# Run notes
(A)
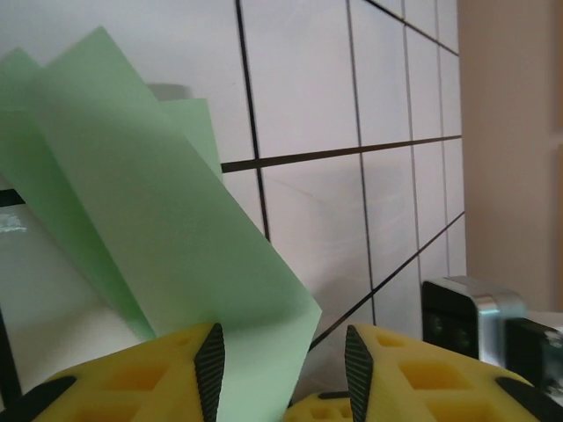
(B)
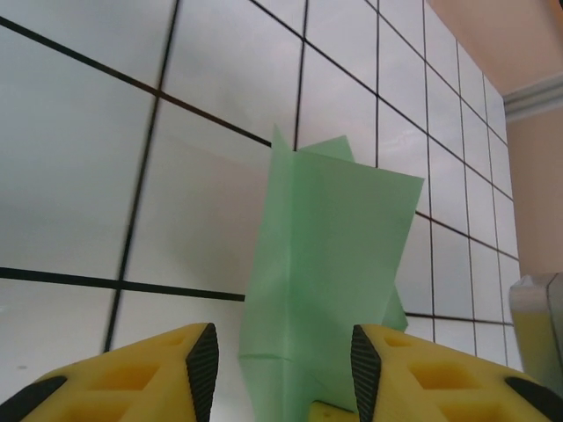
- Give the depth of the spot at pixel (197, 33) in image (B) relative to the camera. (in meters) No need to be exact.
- That's 0.21 m.
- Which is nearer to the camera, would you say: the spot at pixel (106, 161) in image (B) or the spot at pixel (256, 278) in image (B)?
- The spot at pixel (106, 161) in image (B) is closer to the camera.
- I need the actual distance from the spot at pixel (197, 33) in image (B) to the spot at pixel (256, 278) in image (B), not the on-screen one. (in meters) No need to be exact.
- 0.15 m or so.
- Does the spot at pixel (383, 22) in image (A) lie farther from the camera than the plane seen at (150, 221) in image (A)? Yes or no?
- yes
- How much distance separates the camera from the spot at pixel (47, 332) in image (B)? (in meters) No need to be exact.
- 0.14 m or so.
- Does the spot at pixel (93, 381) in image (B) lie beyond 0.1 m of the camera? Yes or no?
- no
